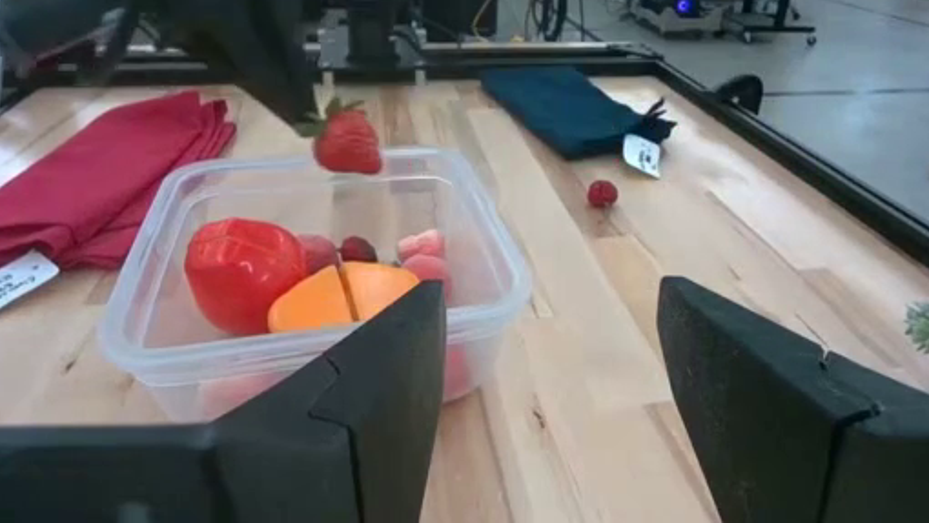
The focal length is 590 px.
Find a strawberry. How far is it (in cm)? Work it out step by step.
Pixel: (343, 133)
Opposite edges: (315, 157), (370, 128)
Size in pixels = sqrt((370 - 315)**2 + (157 - 128)**2) = 62 px
True size ~ 3.1 cm
Distance = focal length * true size / size in pixels = 590 * 3.1 / 62 = 29.5 cm
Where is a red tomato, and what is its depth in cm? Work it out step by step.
Pixel: (246, 256)
Opposite edges: (207, 318), (270, 224)
Size in pixels = sqrt((270 - 207)**2 + (318 - 224)**2) = 113 px
True size ~ 5.5 cm
Distance = focal length * true size / size in pixels = 590 * 5.5 / 113 = 28.7 cm
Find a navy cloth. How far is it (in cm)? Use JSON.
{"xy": [581, 123], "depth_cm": 56.9}
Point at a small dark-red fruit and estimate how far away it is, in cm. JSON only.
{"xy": [602, 192], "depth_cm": 45.5}
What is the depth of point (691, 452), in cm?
26.5
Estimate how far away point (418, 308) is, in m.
0.090
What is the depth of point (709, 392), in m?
0.085
